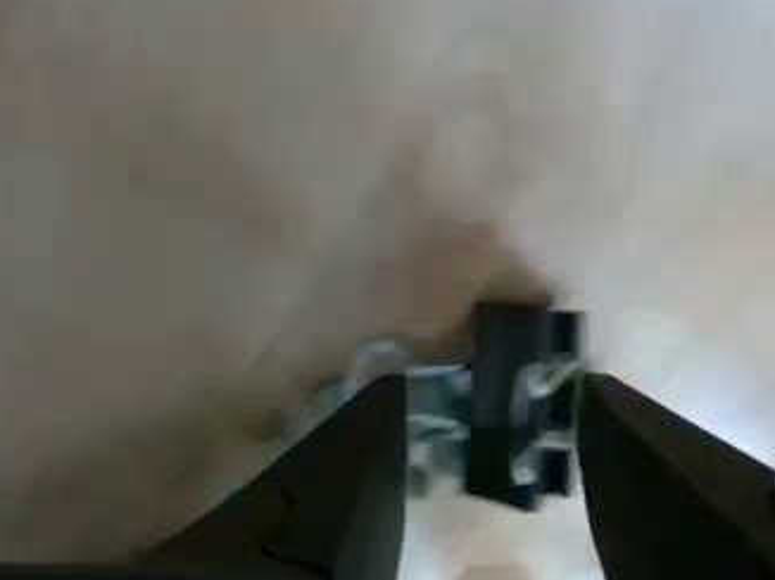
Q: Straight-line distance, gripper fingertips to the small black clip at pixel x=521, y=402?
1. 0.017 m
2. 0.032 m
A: 1.
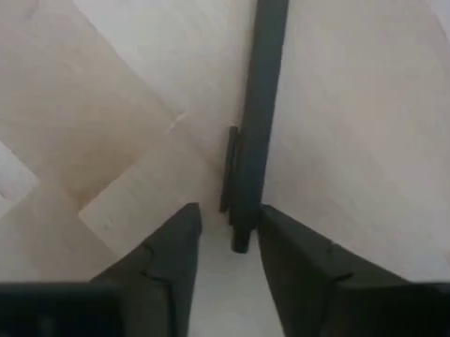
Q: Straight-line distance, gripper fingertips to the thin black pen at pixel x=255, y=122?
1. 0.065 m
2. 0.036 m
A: 2.
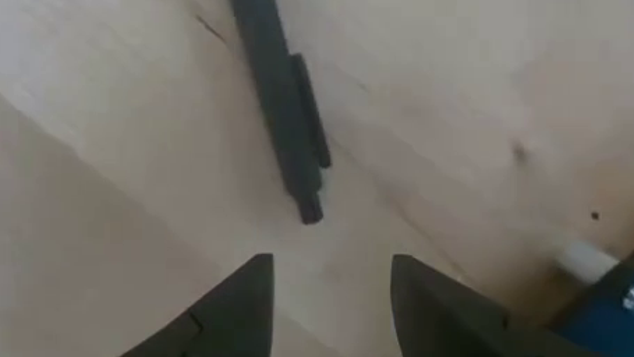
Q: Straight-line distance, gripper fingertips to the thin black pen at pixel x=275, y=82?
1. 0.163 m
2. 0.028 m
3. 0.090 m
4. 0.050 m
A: 4.
